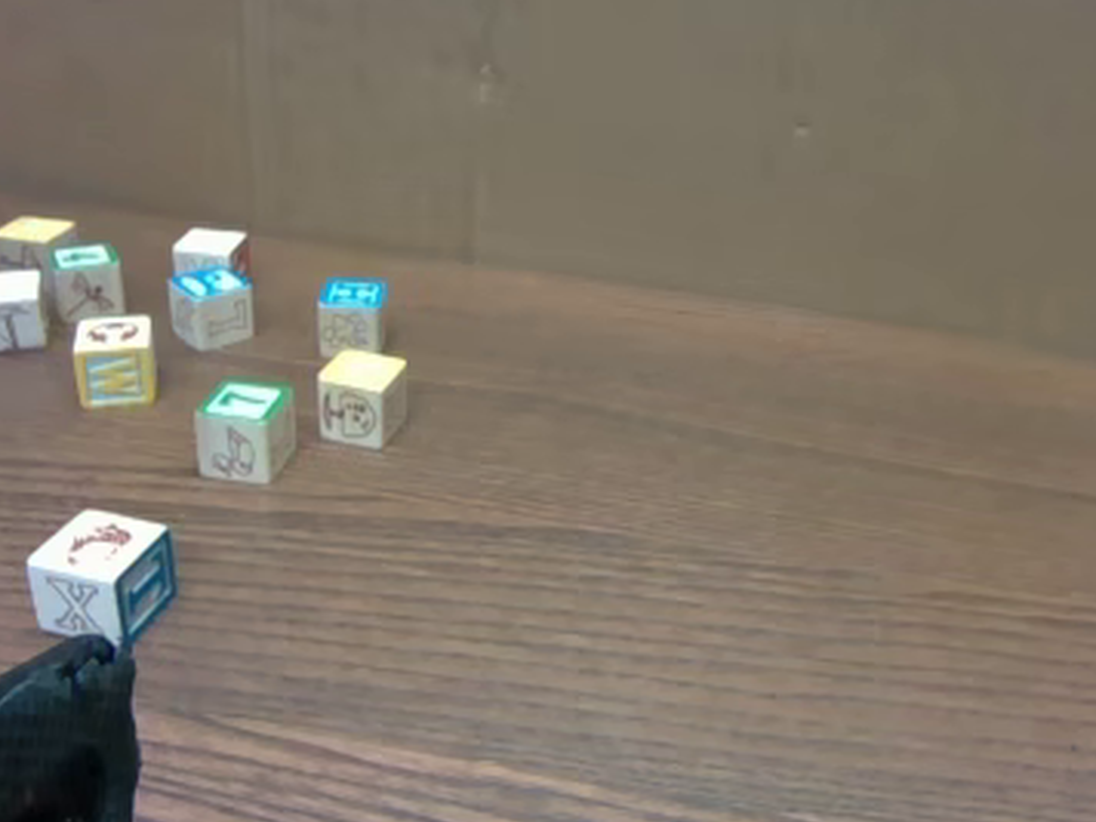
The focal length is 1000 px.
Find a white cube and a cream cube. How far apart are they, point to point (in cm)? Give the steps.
White cube: pixel (4, 290), depth ≈ 47.0 cm
Cream cube: pixel (358, 383), depth ≈ 43.3 cm
Gap across the image ≈ 18.5 cm
Depth gap = 47.0 - 43.3 = 3.7 cm
Straight-line distance = √(gap across the image² + depth gap²) = √(18.5² + 3.7²) = 18.9 cm
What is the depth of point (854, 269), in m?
0.623
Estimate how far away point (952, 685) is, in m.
0.356
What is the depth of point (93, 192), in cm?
65.6
